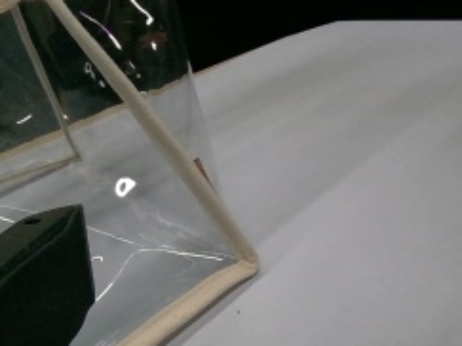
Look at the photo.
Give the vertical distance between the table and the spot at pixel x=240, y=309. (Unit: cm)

approximately 0.0 centimetres

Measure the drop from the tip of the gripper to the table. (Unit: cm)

approximately 6.5 centimetres

